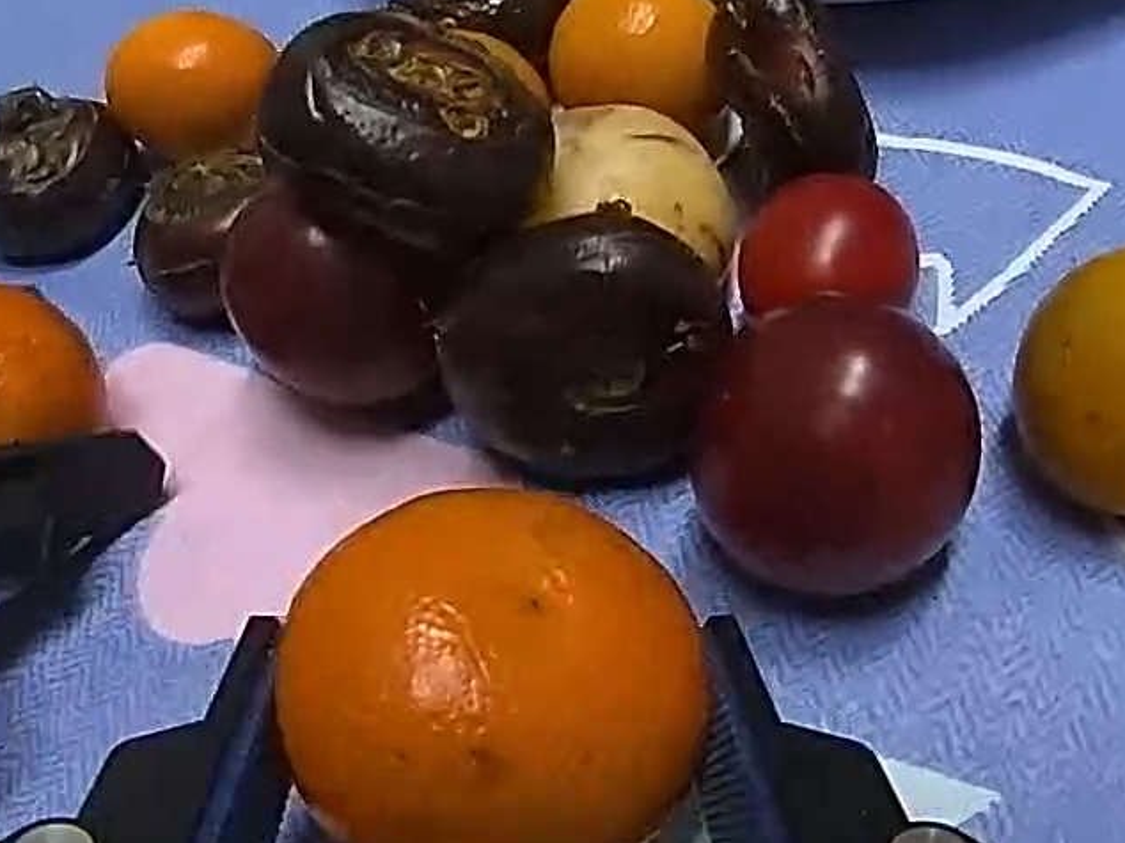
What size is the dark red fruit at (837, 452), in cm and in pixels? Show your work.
Real span ≈ 3.6 cm
Edge pixels: (804, 593), (873, 306)
Span in the image = √((873 − 804)² + (593 − 306)²) = 295 px
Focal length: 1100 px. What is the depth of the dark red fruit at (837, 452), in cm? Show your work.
Depth = focal length × real span ÷ span in the image = 1100 × 3.6 ÷ 295 = 13.4 cm
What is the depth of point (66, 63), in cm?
29.3
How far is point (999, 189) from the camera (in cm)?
18.6
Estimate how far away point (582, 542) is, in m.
0.108
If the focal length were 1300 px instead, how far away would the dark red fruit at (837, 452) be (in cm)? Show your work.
Depth = focal length × real span ÷ span in the image = 1300 × 3.6 ÷ 295 = 15.9 cm
